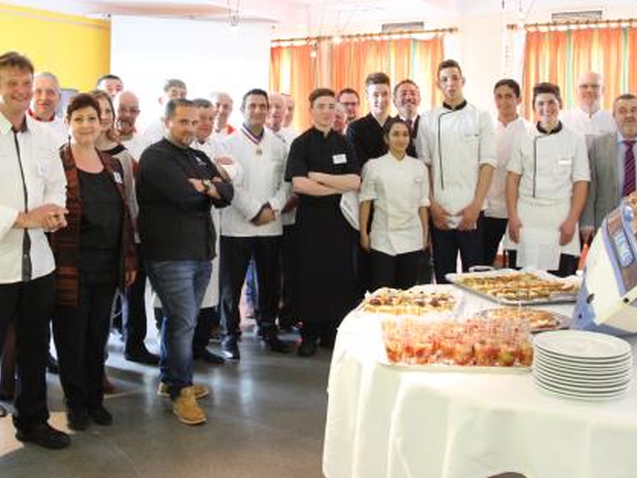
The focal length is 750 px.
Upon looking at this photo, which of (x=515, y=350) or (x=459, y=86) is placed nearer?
(x=515, y=350)

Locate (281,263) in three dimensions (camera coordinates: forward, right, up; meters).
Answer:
(4.74, -0.23, -0.16)

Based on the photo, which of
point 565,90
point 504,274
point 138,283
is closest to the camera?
point 504,274

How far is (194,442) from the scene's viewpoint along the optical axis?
3.17 m

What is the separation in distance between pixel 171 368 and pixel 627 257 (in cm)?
214

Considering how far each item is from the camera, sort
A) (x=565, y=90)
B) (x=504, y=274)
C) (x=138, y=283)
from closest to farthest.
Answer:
(x=504, y=274), (x=138, y=283), (x=565, y=90)

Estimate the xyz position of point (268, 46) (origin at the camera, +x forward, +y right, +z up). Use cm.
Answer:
(826, -56, 213)

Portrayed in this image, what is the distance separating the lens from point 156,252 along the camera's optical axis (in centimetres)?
330

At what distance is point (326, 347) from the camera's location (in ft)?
15.4

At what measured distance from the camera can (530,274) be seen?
3.07 meters

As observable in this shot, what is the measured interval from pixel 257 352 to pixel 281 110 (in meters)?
1.69

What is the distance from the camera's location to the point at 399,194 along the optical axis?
4.22m

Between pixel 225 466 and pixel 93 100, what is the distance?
1582mm

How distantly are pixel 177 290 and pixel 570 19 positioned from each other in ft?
19.5

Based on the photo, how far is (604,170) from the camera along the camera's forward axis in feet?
14.5

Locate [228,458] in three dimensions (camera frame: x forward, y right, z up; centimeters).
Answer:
(301, -36, -89)

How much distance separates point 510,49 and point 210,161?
17.3 feet

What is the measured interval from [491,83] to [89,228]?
5956 millimetres

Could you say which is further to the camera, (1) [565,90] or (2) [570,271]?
(1) [565,90]

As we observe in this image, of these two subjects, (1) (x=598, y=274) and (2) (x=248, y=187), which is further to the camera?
(2) (x=248, y=187)

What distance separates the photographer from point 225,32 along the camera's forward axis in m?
8.01

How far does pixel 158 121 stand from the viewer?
4890mm

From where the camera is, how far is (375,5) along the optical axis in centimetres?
845
